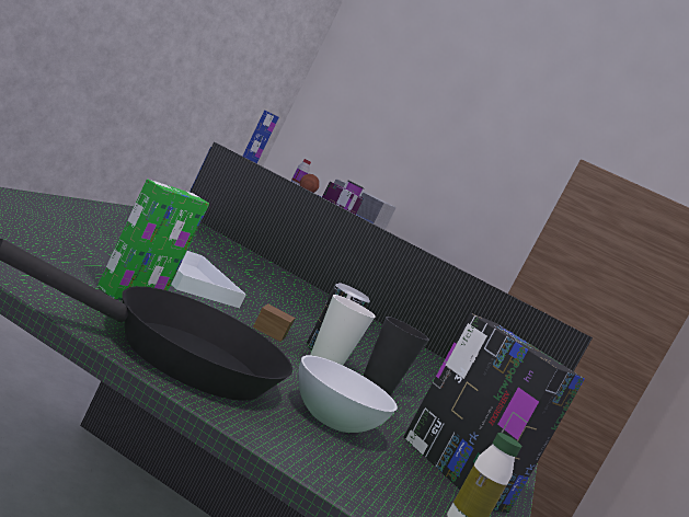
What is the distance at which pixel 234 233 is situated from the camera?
2.053 m

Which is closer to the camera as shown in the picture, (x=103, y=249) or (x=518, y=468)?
(x=518, y=468)

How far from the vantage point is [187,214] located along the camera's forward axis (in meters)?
1.131

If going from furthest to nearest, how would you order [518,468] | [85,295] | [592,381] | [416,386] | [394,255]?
[592,381]
[394,255]
[416,386]
[518,468]
[85,295]

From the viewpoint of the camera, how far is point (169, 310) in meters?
1.087

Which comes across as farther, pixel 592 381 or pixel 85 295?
pixel 592 381

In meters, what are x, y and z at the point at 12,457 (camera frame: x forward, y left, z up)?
(1.854, 0.795, -0.477)

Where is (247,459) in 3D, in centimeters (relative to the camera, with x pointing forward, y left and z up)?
(83.8, 10.3, -21.4)

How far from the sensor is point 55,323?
903mm

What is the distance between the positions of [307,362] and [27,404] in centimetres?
136.1

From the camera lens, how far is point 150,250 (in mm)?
1105

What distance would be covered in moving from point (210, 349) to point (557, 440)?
2.026 metres

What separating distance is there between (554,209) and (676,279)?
453mm

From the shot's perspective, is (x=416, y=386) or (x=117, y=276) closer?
(x=117, y=276)

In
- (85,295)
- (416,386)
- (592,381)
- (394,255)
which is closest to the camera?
(85,295)

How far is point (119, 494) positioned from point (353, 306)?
973 millimetres

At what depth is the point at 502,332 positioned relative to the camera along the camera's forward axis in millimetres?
1082

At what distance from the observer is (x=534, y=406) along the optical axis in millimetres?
1005

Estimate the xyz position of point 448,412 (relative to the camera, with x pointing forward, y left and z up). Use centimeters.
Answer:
(110.0, -14.2, -21.1)

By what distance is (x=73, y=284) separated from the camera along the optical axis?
2.914ft

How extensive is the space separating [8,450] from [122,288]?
1.015 metres

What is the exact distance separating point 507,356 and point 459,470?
0.163 meters

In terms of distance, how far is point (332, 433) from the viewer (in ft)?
3.323
